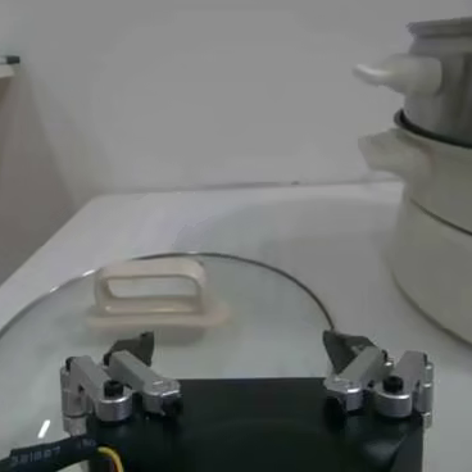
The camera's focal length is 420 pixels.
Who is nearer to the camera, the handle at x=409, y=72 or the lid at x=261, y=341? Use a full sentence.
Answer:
Between the handle at x=409, y=72 and the lid at x=261, y=341, the one that comes first in depth is the handle.
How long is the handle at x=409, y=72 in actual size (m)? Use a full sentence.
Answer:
Measured along its longest side, the handle at x=409, y=72 is about 0.063 metres.
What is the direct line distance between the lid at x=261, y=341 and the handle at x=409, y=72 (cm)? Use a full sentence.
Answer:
The actual distance between the lid at x=261, y=341 and the handle at x=409, y=72 is close to 22.1 centimetres.
